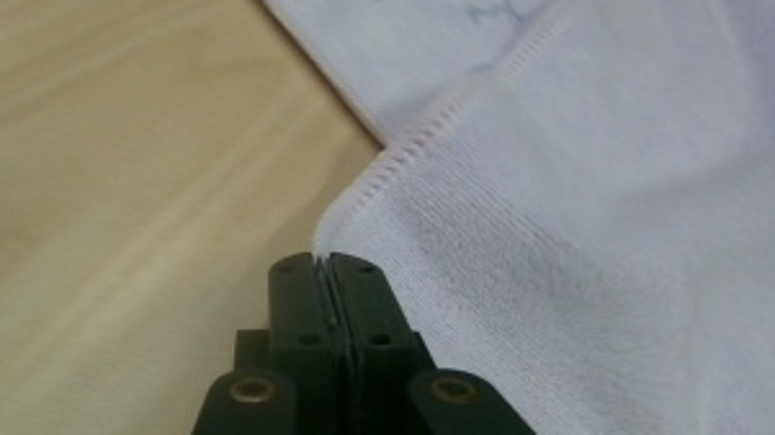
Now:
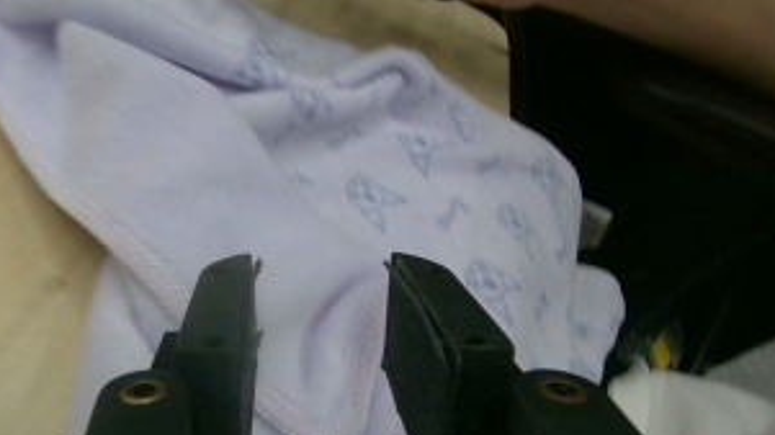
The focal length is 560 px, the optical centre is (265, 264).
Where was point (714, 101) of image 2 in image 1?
out of view
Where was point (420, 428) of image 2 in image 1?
on the gripper
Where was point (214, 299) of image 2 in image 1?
on the gripper
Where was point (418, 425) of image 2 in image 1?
on the gripper
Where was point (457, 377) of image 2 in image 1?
on the gripper
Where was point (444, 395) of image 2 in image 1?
on the gripper
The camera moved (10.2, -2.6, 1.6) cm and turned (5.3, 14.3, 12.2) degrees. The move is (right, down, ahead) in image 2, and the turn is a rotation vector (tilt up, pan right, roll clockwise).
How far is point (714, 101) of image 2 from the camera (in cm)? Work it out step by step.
Same point in image 1: out of view, so can't triangulate
Depth ≈ 31.7 cm
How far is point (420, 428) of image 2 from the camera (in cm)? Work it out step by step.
Same point in image 1: it moves with the camera, so can't triangulate
Depth ≈ 8.4 cm
